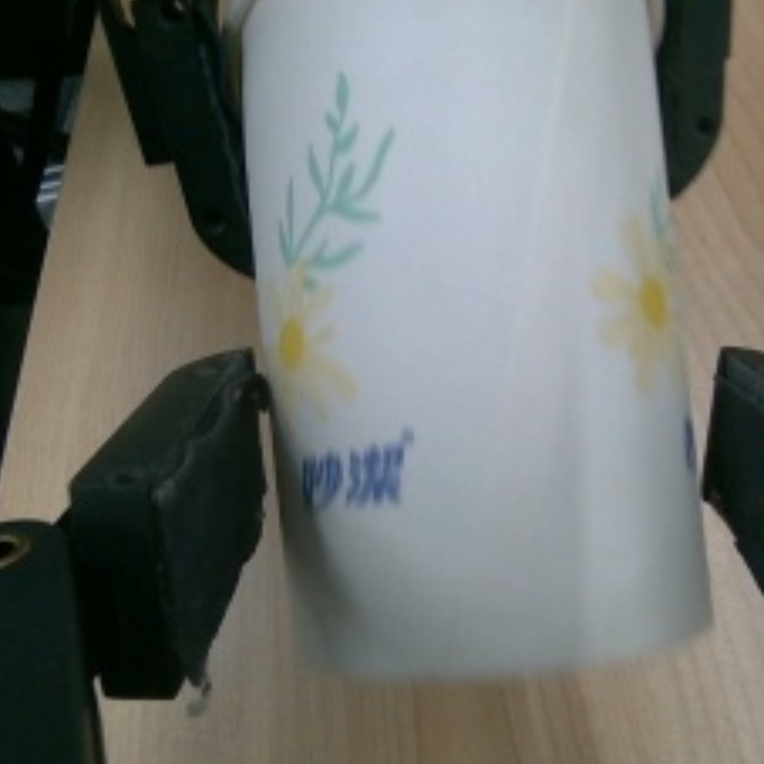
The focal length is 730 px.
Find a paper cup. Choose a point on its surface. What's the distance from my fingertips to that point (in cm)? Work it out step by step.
Where the fingertips would meet: at (484, 402), depth ≈ 11.2 cm
Paper cup: at (466, 233), depth ≈ 7.0 cm
Forward = object depth - fingertip depth = 7.0 - 11.2 = -4.2 cm
Right of the fingertips ≈ -0.5 cm
Down from the fingertips ≈ -1.8 cm
Total distance = sqrt(forward^2 + right^2 + down^2) = sqrt((-4.2)^2 + (-0.5)^2 + (-1.8)^2) = 4.6 cm
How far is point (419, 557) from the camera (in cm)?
8.0
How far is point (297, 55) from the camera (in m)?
0.076
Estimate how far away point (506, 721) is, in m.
0.162
